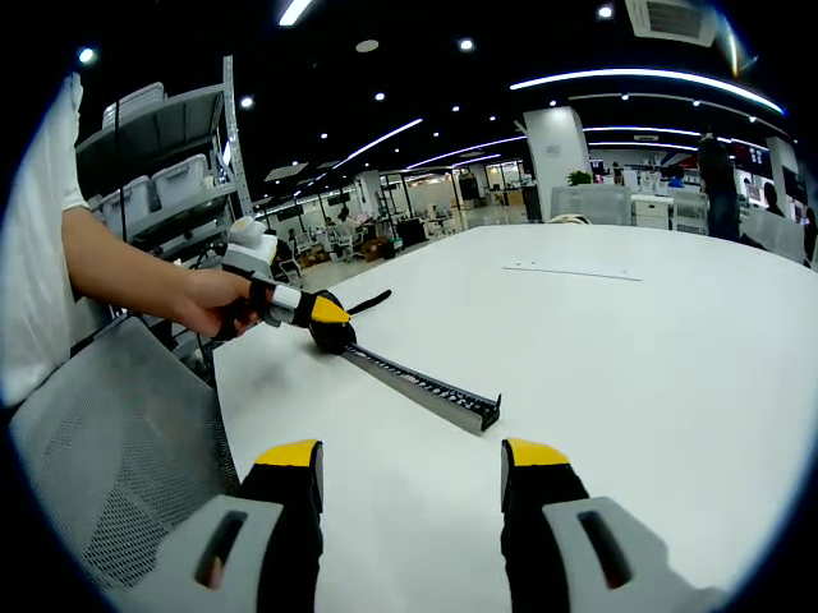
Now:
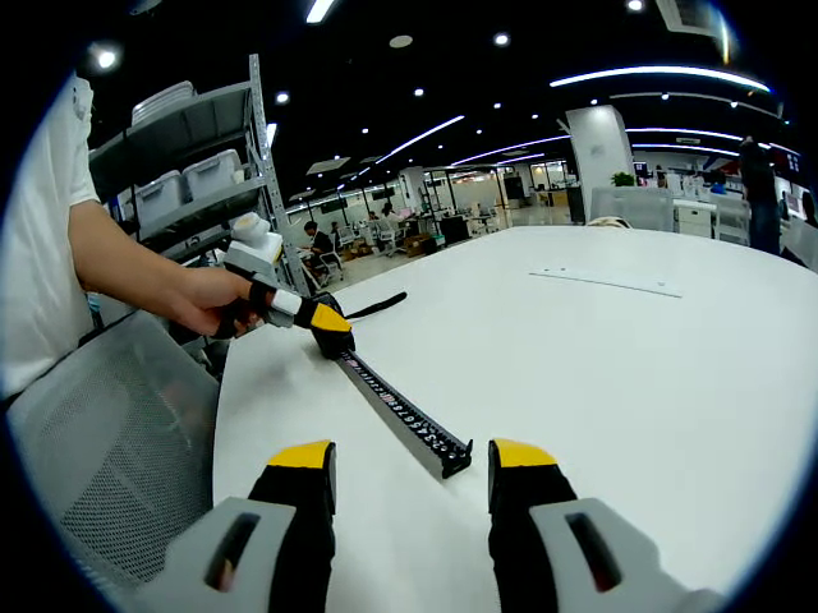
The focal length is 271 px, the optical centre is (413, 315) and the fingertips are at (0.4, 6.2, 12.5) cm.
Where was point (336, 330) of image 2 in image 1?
[338, 321]
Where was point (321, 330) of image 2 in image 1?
[322, 323]
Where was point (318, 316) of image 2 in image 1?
[318, 308]
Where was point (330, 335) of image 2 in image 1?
[332, 327]
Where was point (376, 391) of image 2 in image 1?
[394, 374]
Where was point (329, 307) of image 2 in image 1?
[328, 299]
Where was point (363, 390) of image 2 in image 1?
[379, 375]
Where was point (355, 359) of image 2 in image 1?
[361, 350]
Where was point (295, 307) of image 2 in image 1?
[296, 301]
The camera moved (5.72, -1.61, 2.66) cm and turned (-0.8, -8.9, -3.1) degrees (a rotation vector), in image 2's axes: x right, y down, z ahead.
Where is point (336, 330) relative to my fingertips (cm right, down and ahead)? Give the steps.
Same point in image 1: (338, 321)
Lens distortion: small
Corrected for the turn = (338, 321) rotated by (0.8, 8.9, 3.1) degrees = (382, 314)
Parallax in x = 382 - 336 = 46 px
Pixels from centre = 382 - 413 = -31 px
Depth = (focal length × move right - pixels from centre × move ahead) / parallax = (271 × 5.72 - (-31) × 2.66) / 46 = (1550.12 - (-82.46)) / 46 = 1632.58 / 46 = 35.5 cm
Right of the camera ≈ -10.3 cm
Down from the camera ≈ 2.0 cm
Offset = (right, down, depth) - fingertips = (-10.3, 2.0, 35.5) - (0.4, 6.2, 12.5) = (-10.7, -4.2, 23.0) cm
Between the fingers? no
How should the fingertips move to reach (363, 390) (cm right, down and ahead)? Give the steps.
Same point in image 1: (379, 375)
Lens distortion: small
Corrected for the turn = (379, 375) rotated by (0.8, 8.9, 3.1) degrees = (418, 370)
Parallax in x = 418 - 363 = 55 px
Pixels from centre = 418 - 413 = 5 px
Depth = (focal length × move right - pixels from centre × move ahead) / parallax = (271 × 5.72 - 5 × 2.66) / 55 = (1550.12 - 13.3) / 55 = 1536.82 / 55 = 27.9 cm
Right of the camera ≈ -5.4 cm
Down from the camera ≈ 8.0 cm
Offset = (right, down, depth) - fingertips = (-5.4, 8.0, 27.9) - (0.4, 6.2, 12.5) = (-5.8, 1.8, 15.4) cm
Between the fingers? no
